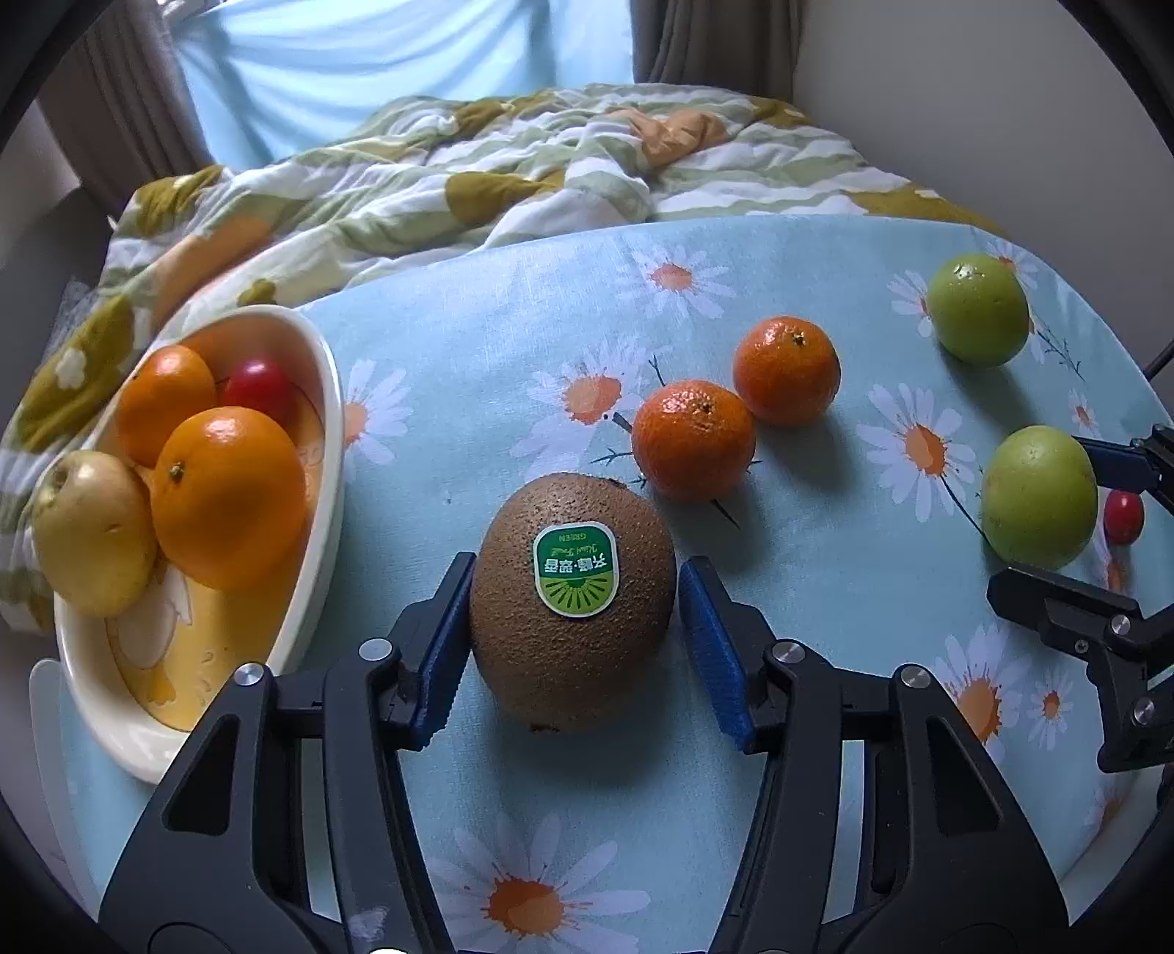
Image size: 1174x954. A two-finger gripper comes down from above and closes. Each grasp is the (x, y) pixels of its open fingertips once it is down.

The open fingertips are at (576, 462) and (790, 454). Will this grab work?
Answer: Yes

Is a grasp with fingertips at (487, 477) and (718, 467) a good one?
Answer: No

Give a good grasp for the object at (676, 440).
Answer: [[599, 432], [776, 481]]

